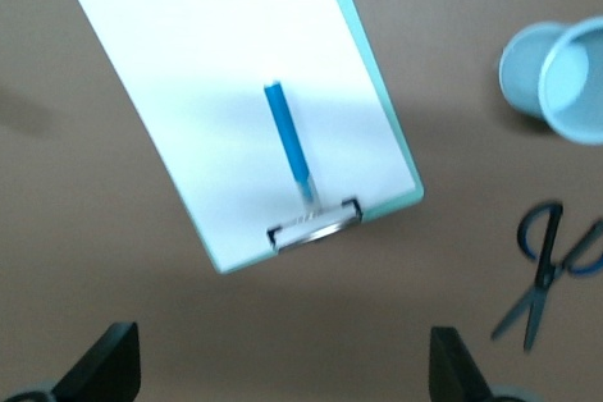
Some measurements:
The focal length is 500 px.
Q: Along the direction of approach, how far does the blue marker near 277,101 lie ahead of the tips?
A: Estimated 11.7 in.
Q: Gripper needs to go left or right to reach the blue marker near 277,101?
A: Hmm, left.
